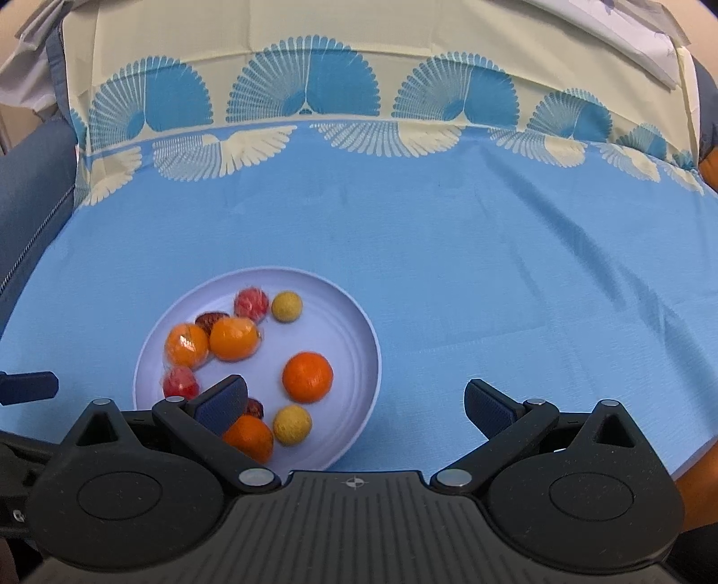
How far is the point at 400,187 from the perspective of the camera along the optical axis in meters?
0.432

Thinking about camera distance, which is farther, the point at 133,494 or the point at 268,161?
the point at 268,161

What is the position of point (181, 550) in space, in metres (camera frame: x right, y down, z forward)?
(-0.026, 0.037, 0.035)

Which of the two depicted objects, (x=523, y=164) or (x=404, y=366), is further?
(x=523, y=164)

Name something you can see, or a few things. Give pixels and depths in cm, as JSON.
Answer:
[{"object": "cloth", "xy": [449, 247], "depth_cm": 35.6}, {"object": "orange", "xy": [249, 438], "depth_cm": 19.7}, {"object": "plate", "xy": [359, 324], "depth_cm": 26.9}]

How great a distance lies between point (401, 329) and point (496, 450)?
0.734ft

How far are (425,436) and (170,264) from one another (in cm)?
32.2

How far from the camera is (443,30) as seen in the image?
456 mm

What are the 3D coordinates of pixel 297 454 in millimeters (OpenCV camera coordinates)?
(-38, 106, 212)

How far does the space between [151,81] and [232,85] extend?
161 mm

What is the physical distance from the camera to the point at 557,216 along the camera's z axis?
0.380 metres

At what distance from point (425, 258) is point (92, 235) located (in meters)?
0.478

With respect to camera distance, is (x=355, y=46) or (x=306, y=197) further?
(x=355, y=46)

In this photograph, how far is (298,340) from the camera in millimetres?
278

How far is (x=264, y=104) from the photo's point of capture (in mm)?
516

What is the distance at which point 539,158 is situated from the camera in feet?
1.688

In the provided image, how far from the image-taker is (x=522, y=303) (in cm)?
30.6

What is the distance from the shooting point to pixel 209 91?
478 millimetres
